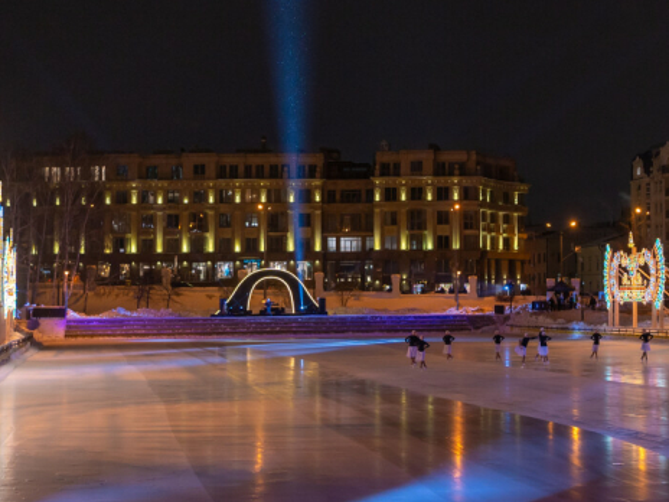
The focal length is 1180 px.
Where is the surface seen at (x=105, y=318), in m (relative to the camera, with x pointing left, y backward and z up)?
(12.91, -72.29, -3.86)

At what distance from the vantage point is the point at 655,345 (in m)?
48.8

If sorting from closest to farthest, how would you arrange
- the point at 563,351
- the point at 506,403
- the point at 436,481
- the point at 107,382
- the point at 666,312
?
the point at 436,481 → the point at 506,403 → the point at 107,382 → the point at 563,351 → the point at 666,312

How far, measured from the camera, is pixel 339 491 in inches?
536

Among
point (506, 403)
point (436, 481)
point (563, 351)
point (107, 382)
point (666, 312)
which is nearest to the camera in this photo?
point (436, 481)

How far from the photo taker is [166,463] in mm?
16385

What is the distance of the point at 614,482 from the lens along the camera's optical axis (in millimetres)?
13478

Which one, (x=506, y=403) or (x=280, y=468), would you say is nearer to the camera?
(x=280, y=468)

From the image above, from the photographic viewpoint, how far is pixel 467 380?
30.4m

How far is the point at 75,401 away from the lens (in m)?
26.8

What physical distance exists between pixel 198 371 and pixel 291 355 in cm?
860

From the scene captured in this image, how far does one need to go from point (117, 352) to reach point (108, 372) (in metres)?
13.4

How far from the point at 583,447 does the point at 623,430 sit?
2.13m

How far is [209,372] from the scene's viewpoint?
3550 cm

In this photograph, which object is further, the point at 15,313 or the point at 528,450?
the point at 15,313

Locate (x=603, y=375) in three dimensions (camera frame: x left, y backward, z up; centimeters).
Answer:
(-715, -3091, -334)

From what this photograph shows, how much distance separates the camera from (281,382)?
30775mm

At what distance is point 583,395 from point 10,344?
32.2m

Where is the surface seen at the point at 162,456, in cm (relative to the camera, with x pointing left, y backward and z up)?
(231, -1715, -284)

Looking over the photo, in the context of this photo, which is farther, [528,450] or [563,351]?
[563,351]

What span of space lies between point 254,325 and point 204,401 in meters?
44.5

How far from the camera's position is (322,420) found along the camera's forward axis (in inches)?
842

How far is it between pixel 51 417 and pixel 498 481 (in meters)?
11.8
